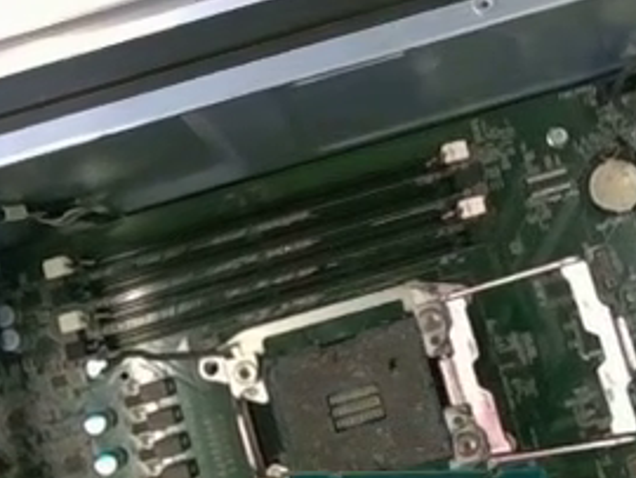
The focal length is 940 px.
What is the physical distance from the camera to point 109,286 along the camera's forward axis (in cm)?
34.5

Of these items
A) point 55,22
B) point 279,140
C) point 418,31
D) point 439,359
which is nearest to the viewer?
point 418,31

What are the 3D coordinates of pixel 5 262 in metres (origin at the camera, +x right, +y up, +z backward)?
(-0.116, -0.009, -0.352)

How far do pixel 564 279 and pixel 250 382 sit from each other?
4.72 inches

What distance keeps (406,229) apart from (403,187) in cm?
1.6

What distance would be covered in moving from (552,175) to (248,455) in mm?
150

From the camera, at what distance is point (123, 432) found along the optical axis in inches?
13.56

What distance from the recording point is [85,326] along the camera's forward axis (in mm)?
333

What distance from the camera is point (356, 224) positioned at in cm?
34.3

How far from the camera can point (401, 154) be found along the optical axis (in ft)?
1.127

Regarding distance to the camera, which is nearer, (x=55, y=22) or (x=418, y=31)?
(x=418, y=31)

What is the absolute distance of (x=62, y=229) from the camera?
34.2 centimetres

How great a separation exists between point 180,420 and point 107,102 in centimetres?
16.9

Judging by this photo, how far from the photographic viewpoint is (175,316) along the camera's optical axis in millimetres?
346

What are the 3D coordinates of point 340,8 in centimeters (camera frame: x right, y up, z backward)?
(0.5, 4.9, -20.0)

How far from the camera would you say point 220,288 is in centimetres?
34.5

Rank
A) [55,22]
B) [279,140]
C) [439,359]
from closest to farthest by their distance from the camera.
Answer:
1. [279,140]
2. [439,359]
3. [55,22]

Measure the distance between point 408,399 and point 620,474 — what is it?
8.1 cm

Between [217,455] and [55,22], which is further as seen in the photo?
[55,22]

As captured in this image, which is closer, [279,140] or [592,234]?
[279,140]

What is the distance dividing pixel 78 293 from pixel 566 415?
0.180 m

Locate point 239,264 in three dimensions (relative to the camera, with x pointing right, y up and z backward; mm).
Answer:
(-29, -10, -345)

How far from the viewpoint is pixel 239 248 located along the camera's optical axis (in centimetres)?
34.5
